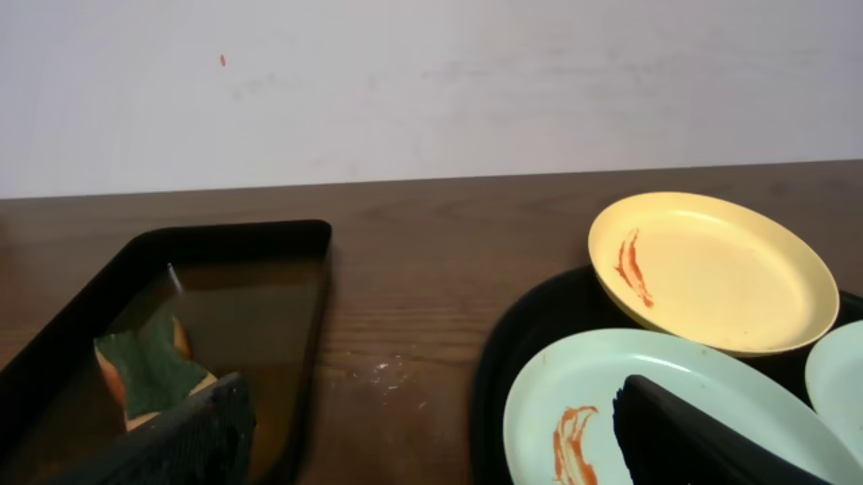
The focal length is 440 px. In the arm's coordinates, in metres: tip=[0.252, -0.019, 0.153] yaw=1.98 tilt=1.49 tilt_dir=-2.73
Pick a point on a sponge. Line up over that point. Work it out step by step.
Sponge: at (144, 367)
Going straight down, the gripper lands: below the picture
Gap right in the picture ≈ -0.194 m
Gap up in the picture ≈ 0.140 m
Picture right, in the arm's axes = (cos(yaw), sin(yaw)) = (cos(1.98), sin(1.98)) = (-0.398, 0.917)
Picture up, in the arm's axes = (-sin(yaw), cos(yaw)) = (-0.917, -0.398)
Move = gap right * picture right + gap up * picture up = -0.194 * (-0.398, 0.917) + 0.140 * (-0.917, -0.398) = (-0.051, -0.234) m
Target = tip + move = (0.252, -0.019) + (-0.051, -0.234) = (0.201, -0.253) m
Distance to move = sqrt((-0.051)^2 + (-0.234)^2) = 0.239 m
Already lined up (within 0.02 m)? 0.239 >= 0.02, so no
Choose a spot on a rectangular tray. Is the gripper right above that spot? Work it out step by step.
Rectangular tray: at (229, 236)
Going straight down, the gripper lands: below the picture
Gap right in the picture ≈ -0.201 m
Gap up in the picture ≈ 0.300 m
Picture right, in the arm's axes = (cos(yaw), sin(yaw)) = (cos(1.98), sin(1.98)) = (-0.398, 0.917)
Picture up, in the arm's axes = (-sin(yaw), cos(yaw)) = (-0.917, -0.398)
Move = gap right * picture right + gap up * picture up = -0.201 * (-0.398, 0.917) + 0.300 * (-0.917, -0.398) = (-0.195, -0.304) m
Target = tip + move = (0.252, -0.019) + (-0.195, -0.304) = (0.057, -0.323) m
Distance to move = sqrt((-0.195)^2 + (-0.304)^2) = 0.361 m
Lined up (within 0.02 m)? 0.361 >= 0.02, so no
